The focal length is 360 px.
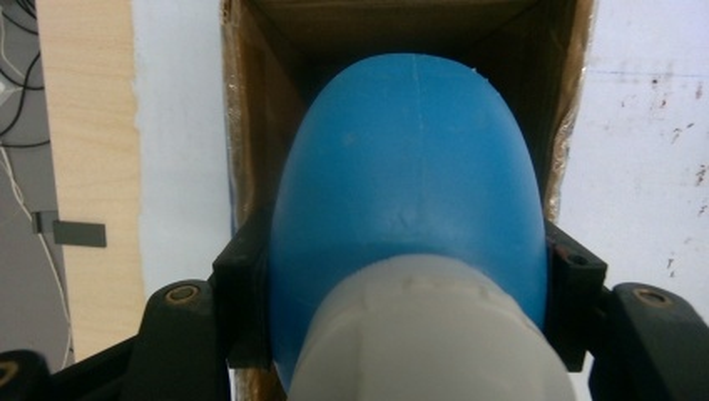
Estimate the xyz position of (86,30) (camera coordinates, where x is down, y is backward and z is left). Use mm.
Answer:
(-131, -277, 207)

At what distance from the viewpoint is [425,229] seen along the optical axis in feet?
0.216

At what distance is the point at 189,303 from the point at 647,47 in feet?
1.053

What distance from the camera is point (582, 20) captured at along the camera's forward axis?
9.8 cm

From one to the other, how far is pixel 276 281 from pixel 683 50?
12.65 inches

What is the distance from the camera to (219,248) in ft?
0.955

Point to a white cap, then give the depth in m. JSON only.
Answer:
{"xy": [427, 333], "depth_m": 0.048}

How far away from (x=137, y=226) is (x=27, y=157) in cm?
96.8

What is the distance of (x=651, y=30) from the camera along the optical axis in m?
0.247

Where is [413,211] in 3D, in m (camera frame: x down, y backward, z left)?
(0.002, -0.067, -0.011)

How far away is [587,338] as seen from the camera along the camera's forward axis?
0.242ft

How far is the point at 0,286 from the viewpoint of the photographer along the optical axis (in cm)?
103.7

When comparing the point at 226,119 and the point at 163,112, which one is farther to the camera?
the point at 163,112

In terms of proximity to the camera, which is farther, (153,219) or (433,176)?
(153,219)

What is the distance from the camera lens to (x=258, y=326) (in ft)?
0.240

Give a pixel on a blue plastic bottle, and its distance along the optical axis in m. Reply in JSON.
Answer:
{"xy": [410, 182], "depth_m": 0.068}

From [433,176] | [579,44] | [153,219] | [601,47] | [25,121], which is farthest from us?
[25,121]

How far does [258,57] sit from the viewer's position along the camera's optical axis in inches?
4.73

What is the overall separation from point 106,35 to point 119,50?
0.047ft
